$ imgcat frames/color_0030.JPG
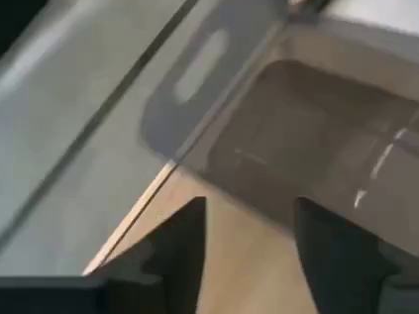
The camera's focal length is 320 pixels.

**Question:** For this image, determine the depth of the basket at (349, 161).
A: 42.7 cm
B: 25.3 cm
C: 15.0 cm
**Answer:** B

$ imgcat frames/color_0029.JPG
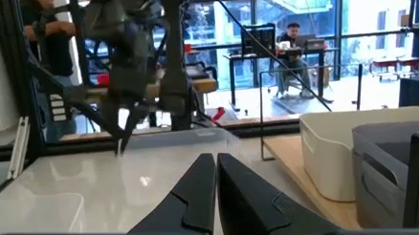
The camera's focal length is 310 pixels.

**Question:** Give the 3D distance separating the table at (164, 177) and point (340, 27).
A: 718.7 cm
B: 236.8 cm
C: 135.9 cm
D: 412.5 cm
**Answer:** D

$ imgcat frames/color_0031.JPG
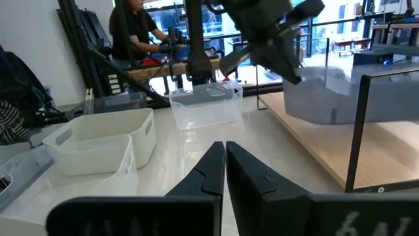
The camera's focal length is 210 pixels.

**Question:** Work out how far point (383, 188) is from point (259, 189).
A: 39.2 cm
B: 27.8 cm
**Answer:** B

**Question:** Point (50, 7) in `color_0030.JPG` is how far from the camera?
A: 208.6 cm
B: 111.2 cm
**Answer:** A

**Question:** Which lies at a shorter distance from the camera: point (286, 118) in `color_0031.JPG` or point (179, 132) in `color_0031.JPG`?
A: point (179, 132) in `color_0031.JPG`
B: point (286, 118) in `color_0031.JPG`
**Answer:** B

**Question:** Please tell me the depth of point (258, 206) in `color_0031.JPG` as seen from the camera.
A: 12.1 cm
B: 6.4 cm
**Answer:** B

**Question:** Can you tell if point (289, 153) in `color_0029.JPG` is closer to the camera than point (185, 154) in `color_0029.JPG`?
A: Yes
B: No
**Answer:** A

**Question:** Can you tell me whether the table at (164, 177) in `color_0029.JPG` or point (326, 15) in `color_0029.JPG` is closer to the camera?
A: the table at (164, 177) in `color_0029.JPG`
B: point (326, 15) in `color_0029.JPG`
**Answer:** A

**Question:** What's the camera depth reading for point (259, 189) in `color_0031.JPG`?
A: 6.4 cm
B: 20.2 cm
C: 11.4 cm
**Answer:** A

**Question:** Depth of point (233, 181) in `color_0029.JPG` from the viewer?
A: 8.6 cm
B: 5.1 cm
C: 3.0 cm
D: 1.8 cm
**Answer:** A

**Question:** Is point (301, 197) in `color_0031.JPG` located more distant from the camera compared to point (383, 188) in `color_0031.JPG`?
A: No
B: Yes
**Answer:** A

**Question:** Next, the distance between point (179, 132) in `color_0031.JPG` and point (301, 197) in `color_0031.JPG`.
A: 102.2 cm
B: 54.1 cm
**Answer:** B

